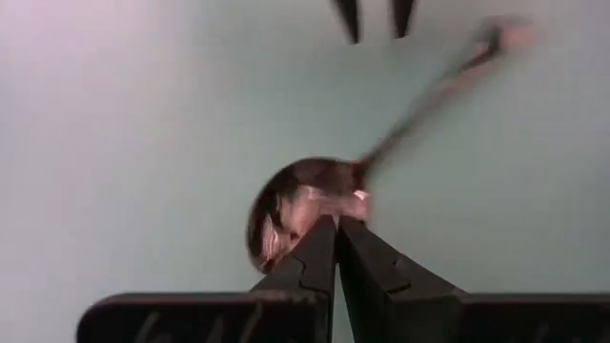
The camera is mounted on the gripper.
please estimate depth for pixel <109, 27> ~20.6 centimetres.
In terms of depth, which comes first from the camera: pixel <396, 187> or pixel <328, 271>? Pixel <328, 271>.
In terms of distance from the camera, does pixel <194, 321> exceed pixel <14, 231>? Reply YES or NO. NO.
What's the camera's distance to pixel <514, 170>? ~12.9 centimetres.
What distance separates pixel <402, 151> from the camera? ~13.8 centimetres.
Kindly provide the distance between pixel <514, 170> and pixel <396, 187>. ~5.0 centimetres.
